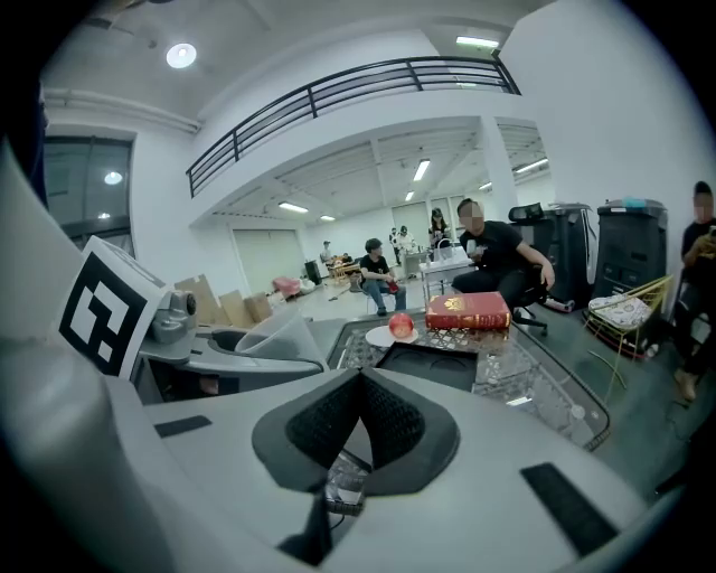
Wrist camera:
In the depth comparison of the spot at pixel (244,150) and the spot at pixel (271,194), the closer one is the spot at pixel (244,150).
The spot at pixel (368,282) is at a depth of 233 centimetres.
Of the spot at pixel (503,289) and the spot at pixel (365,290), the one farther from the camera is the spot at pixel (365,290).
As the crow flies, the spot at pixel (289,223) to the spot at pixel (368,282) is 548 centimetres.
